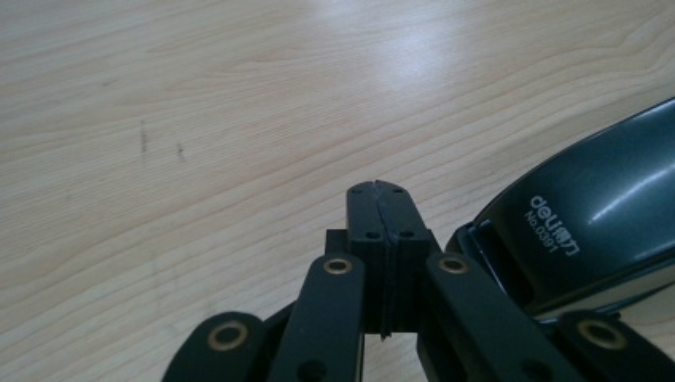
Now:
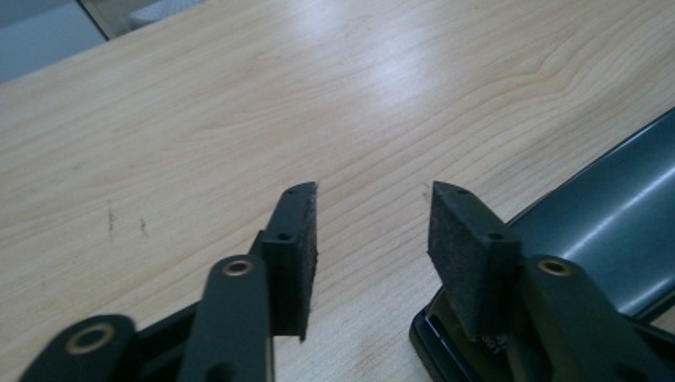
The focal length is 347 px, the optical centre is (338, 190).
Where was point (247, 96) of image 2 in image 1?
[298, 33]
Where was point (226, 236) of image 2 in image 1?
[274, 171]
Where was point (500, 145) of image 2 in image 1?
[578, 115]
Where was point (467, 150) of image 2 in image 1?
[541, 115]
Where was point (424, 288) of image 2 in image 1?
hidden
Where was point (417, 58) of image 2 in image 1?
[486, 17]
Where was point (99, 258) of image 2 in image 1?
[130, 178]
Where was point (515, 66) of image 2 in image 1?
[594, 37]
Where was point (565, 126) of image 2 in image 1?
[651, 104]
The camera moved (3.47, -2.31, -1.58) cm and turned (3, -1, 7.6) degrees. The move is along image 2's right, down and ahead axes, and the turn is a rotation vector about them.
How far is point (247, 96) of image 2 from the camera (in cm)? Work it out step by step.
In image 1: (298, 33)
Lens distortion: small
Corrected for the turn = (298, 33) rotated by (-3, 1, -7.6) degrees = (286, 61)
Parallax in x = 286 - 247 = 39 px
Pixels from centre = 286 - 338 = -52 px
Depth = (focal length × move right - pixels from centre × move ahead) / parallax = (347 × 3.47 - (-52) × (-1.58)) / 39 = (1204.09 - 82.16) / 39 = 1121.93 / 39 = 28.8 cm
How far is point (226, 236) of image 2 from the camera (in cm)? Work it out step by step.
In image 1: (274, 171)
Lens distortion: small
Corrected for the turn = (274, 171) rotated by (-3, 1, -7.6) degrees = (280, 197)
Parallax in x = 280 - 226 = 54 px
Pixels from centre = 280 - 338 = -58 px
Depth = (focal length × move right - pixels from centre × move ahead) / parallax = (347 × 3.47 - (-58) × (-1.58)) / 54 = (1204.09 - 91.64) / 54 = 1112.45 / 54 = 20.6 cm
